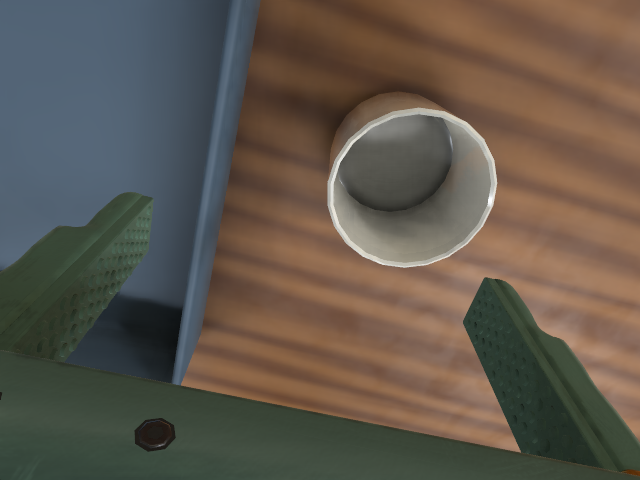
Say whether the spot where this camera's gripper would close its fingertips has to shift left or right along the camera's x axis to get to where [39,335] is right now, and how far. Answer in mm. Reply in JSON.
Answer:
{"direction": "left", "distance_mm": 53}

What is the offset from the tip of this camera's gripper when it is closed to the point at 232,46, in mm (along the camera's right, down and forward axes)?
(-33, -82, 22)

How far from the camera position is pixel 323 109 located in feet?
0.78

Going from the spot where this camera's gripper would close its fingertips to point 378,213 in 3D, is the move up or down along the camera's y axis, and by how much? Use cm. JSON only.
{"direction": "up", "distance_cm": 2.3}

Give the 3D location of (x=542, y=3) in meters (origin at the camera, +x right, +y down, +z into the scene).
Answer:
(0.105, -0.112, 0.214)

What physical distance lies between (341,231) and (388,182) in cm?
6.4

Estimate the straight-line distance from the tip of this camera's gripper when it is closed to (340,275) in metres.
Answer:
0.13

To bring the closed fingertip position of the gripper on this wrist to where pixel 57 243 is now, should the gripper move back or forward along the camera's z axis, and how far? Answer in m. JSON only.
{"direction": "back", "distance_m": 0.046}

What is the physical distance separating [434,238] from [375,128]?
0.07 meters

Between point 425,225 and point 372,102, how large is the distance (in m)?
0.07

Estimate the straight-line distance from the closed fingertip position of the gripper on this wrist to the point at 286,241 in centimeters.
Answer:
12.0

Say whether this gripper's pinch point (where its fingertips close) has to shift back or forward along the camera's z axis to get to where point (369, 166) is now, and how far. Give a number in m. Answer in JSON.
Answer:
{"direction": "forward", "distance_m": 0.094}

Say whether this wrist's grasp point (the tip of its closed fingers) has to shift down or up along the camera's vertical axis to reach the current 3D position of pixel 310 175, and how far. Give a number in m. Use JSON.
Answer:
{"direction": "up", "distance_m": 0.044}

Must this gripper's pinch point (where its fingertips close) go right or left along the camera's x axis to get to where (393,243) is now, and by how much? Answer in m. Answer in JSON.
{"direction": "right", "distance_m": 0.037}

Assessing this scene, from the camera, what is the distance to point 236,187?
0.26 metres

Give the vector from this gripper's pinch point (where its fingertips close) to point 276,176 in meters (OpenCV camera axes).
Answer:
(-0.024, -0.043, 0.101)

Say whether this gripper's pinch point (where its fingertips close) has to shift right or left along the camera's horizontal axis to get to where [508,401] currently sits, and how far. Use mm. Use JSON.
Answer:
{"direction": "right", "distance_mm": 52}

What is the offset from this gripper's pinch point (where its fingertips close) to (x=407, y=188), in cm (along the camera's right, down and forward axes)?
(4.9, -3.7, 10.0)

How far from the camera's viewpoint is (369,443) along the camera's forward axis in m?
0.06

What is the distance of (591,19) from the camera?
0.22 meters
